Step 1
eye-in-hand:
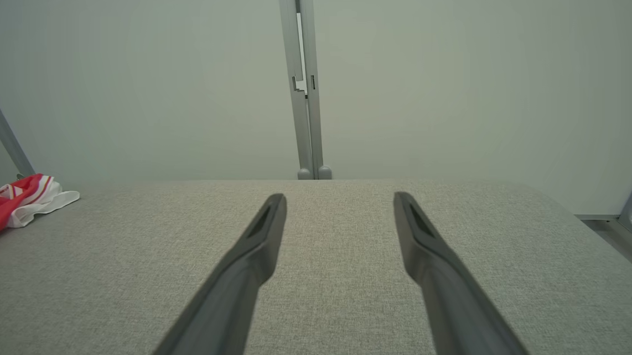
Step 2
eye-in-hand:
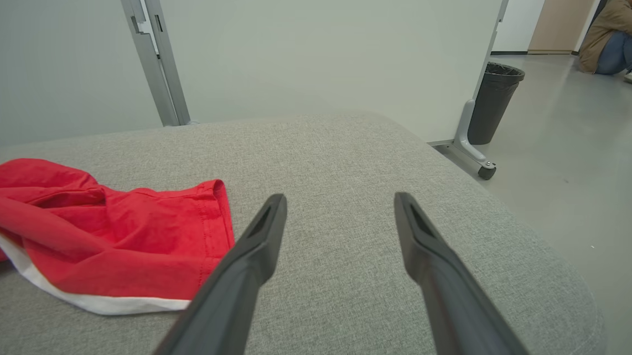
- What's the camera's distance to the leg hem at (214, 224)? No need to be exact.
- About 244 mm.
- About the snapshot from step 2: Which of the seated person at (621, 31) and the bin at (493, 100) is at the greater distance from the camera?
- That's the seated person.
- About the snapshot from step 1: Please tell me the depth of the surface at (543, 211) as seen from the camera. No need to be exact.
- It's roughly 351 mm from the lens.
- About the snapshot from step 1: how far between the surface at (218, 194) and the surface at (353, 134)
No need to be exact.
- Roughly 420 mm.
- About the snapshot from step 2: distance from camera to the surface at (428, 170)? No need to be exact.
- About 335 mm.
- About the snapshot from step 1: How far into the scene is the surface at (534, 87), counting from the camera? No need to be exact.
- Somewhere near 617 mm.
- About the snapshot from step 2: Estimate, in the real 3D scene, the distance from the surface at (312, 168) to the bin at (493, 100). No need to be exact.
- ~1061 mm
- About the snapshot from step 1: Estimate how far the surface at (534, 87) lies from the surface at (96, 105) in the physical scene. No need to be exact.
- About 1168 mm, straight-line.
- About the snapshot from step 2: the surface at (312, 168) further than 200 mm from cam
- Yes
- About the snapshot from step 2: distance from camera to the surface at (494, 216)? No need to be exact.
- Maybe 274 mm.
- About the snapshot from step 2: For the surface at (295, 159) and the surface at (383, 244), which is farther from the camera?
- Looks like the surface at (295, 159).
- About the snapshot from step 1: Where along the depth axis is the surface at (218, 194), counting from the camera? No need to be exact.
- Estimated at 446 mm.
